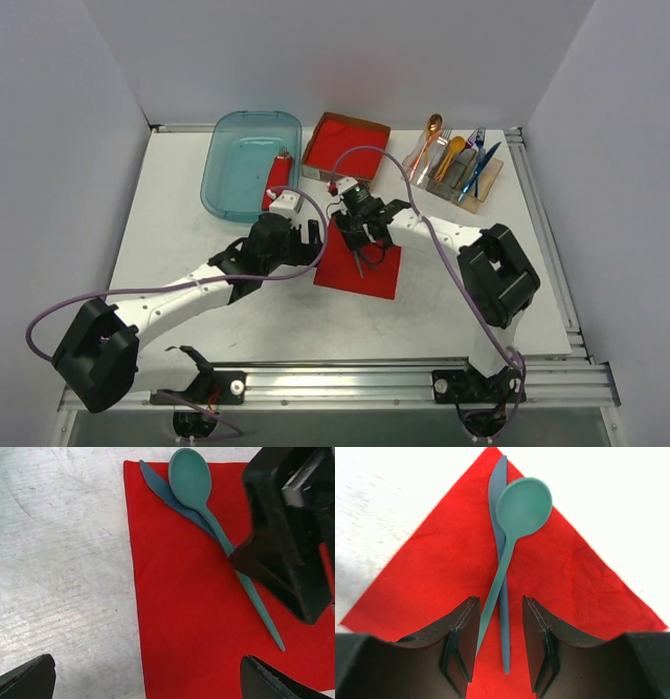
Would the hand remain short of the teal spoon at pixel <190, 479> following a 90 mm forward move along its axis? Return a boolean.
True

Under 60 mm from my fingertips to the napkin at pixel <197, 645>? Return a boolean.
False

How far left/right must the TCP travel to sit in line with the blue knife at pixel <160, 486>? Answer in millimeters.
Right 3 mm.

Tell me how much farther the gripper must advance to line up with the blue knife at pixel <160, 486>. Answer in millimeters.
175 mm.

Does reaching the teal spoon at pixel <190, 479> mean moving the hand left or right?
Right.

